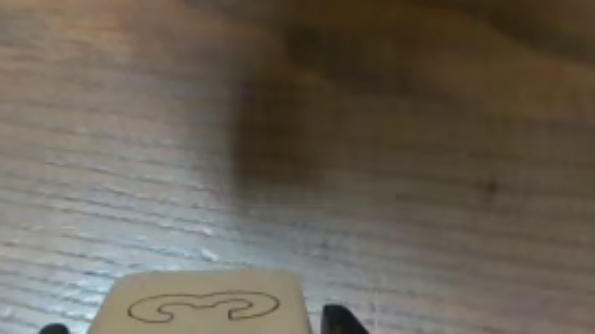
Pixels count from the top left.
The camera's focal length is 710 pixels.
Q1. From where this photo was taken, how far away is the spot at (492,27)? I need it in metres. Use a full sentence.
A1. The depth of the spot at (492,27) is 0.161 m.

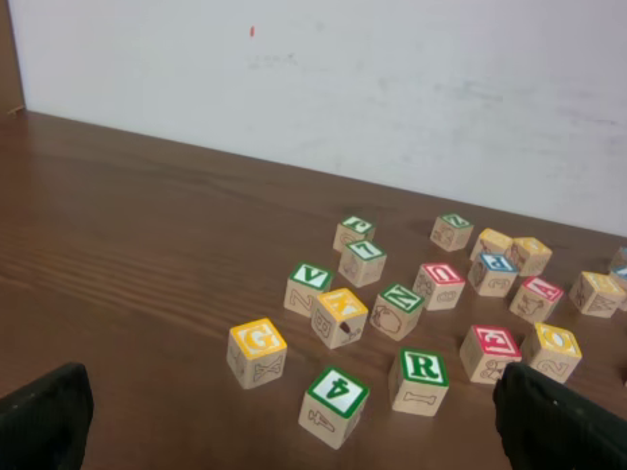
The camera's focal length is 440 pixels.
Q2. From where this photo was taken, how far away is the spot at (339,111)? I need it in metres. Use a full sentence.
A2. The depth of the spot at (339,111) is 0.586 m.

